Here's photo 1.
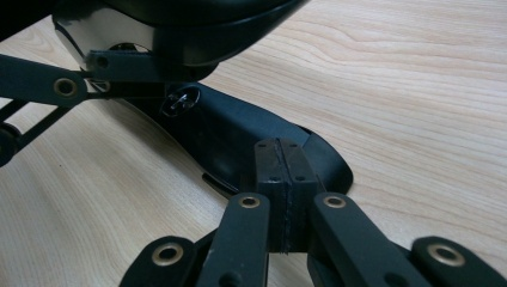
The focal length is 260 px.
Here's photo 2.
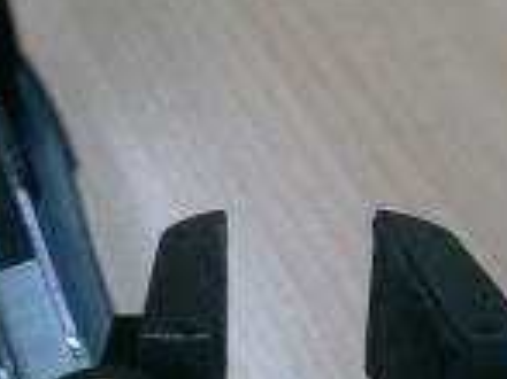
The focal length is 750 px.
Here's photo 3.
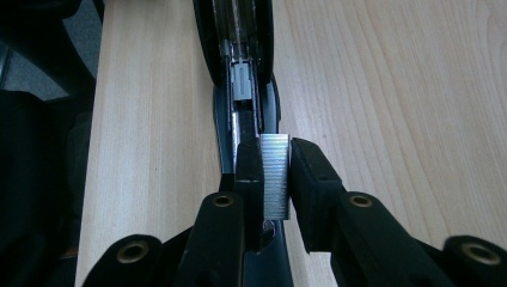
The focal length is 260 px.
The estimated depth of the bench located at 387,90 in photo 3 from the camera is 0.216 metres.
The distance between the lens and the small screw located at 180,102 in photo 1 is 0.162 metres.
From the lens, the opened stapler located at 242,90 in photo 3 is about 0.176 metres away.
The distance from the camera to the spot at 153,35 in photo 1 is 0.072 metres.
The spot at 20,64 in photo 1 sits 0.063 metres from the camera.
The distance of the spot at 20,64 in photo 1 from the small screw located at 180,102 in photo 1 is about 0.100 metres.
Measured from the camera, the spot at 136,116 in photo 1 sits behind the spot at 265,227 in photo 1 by 0.138 metres.
